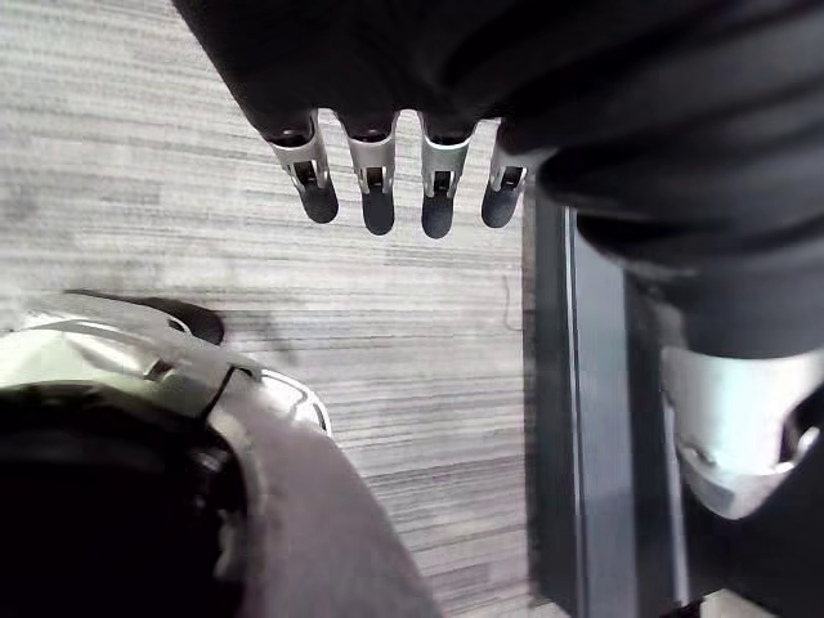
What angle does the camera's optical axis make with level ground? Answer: about 71°
